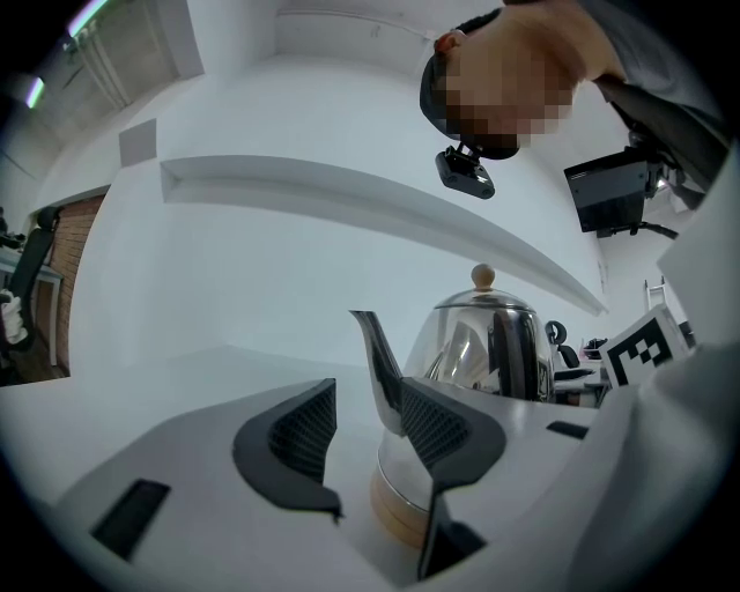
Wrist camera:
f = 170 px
distance from camera to pixel (x=301, y=162) (cm) = 55.4
camera-nearest of pixel (x=224, y=356) and pixel (x=409, y=141) = pixel (x=224, y=356)
pixel (x=269, y=324)-to-pixel (x=374, y=263) depth gap (cm) = 12.8
